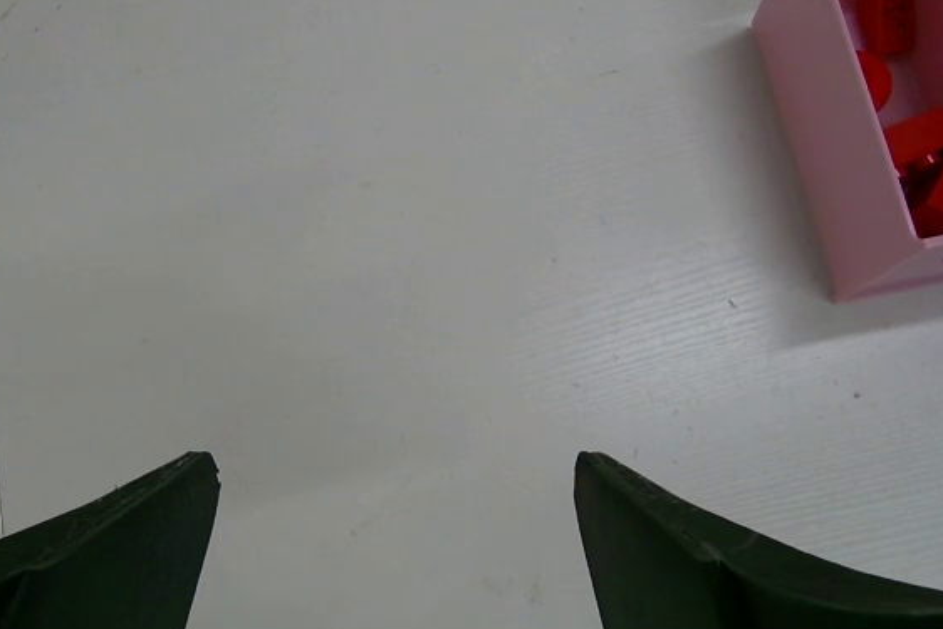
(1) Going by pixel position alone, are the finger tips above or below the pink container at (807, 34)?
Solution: The finger tips appear below the pink container at (807, 34) in the photo.
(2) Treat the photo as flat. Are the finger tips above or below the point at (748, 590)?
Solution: In the photo, the finger tips are above the point at (748, 590).
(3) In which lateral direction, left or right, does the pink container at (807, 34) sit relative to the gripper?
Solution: From what I can see, right.
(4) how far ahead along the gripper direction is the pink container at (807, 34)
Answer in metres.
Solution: Still 0.243 m.
